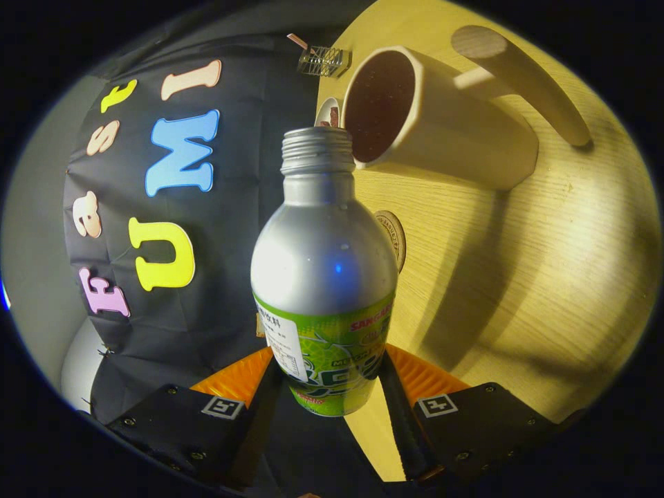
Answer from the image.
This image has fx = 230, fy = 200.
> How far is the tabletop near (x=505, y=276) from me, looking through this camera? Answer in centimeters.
12.7
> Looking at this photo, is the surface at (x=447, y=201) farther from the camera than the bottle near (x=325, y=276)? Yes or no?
yes
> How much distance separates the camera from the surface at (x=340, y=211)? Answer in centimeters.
8.3
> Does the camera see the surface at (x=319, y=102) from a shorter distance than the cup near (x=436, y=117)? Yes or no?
no
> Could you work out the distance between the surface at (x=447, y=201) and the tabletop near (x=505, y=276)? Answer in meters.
0.092
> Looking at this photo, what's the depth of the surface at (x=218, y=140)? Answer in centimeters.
63.2
